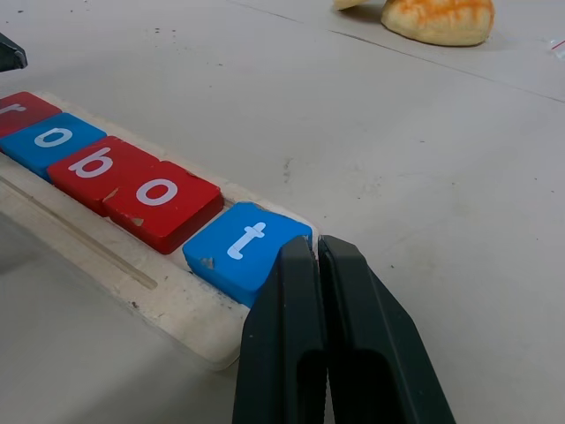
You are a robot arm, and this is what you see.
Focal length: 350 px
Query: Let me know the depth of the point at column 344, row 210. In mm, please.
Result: Its depth is about 139 millimeters.
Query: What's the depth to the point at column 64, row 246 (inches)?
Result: Close to 4.6 inches.
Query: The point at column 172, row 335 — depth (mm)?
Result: Somewhere near 99 millimeters.
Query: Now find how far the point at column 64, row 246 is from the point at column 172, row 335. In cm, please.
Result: Somewhere around 5.2 centimeters.
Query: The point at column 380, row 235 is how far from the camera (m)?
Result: That's 0.131 meters.
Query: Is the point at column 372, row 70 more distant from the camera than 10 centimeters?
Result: yep
